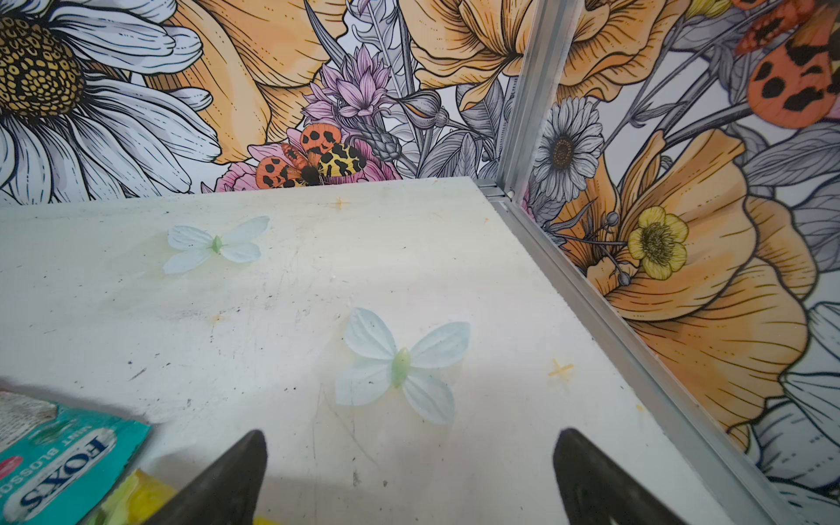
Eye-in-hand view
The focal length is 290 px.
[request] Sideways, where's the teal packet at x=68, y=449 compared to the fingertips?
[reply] 18.5 cm left
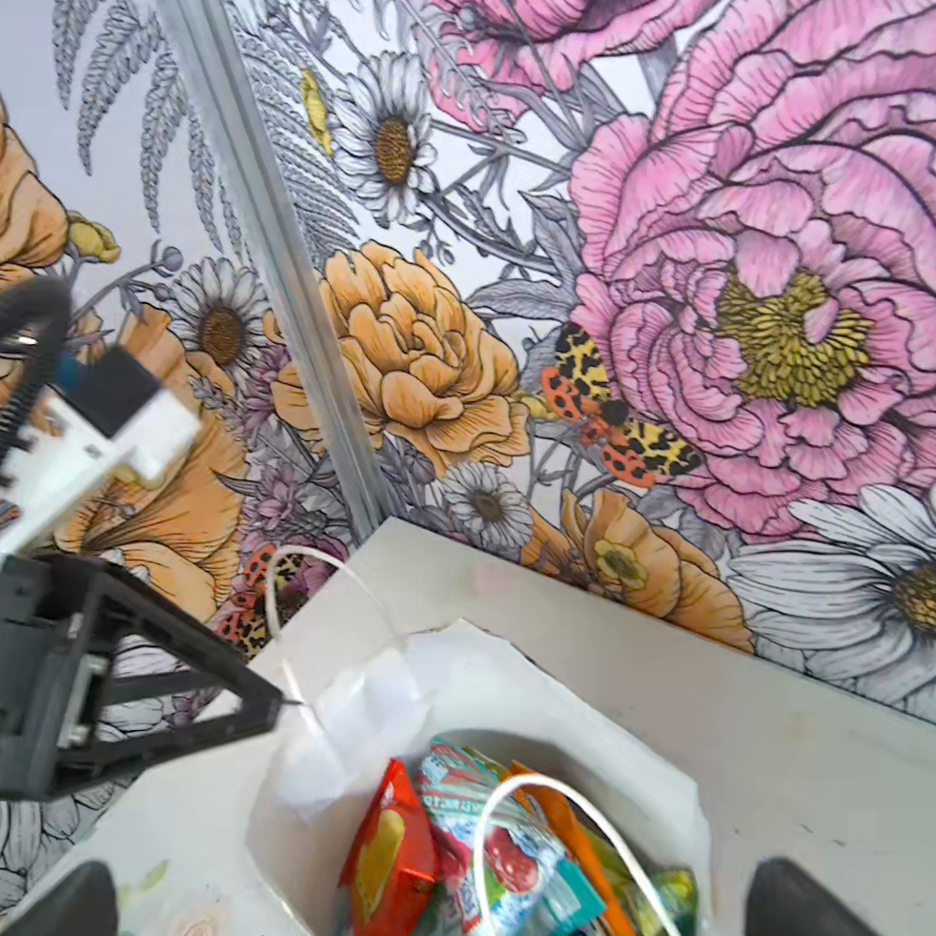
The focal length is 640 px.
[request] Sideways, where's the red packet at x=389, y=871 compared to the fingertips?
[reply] 2.6 cm left
